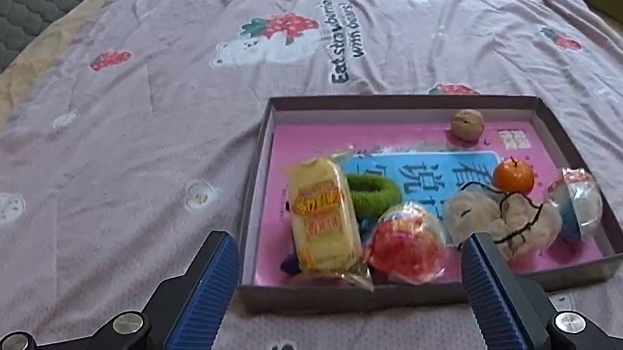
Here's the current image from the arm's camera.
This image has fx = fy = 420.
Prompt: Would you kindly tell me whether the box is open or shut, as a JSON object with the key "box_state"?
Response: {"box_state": "open"}

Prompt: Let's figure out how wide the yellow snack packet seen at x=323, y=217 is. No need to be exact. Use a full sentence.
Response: The yellow snack packet seen at x=323, y=217 is approximately 2in in width.

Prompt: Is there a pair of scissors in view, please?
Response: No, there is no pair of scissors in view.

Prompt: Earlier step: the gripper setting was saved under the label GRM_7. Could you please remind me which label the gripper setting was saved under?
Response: The gripper setting was saved under the label GRM_7.

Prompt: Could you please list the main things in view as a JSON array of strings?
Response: ["shallow box with a pink inside", "yellow snack packet", "green fuzzy curved item", "red ball-shaped item in clear wrapping", "walnut", "small orange fruit", "pale fluffy item with a dark cord", "rounded blue and red item in clear wrapping", "sheet with a strawberry print", "gripper fingers"]

